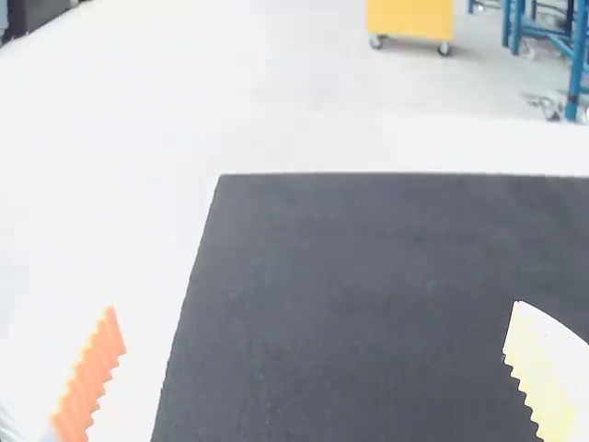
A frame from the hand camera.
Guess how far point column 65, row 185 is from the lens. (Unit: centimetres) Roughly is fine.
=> approximately 80 cm
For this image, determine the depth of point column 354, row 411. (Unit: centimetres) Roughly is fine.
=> approximately 46 cm
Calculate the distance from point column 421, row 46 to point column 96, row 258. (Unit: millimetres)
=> approximately 3353 mm
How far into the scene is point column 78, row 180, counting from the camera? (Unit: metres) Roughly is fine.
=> approximately 0.81 m
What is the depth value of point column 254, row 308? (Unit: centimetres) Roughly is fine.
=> approximately 57 cm
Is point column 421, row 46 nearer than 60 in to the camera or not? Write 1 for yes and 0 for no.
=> 0
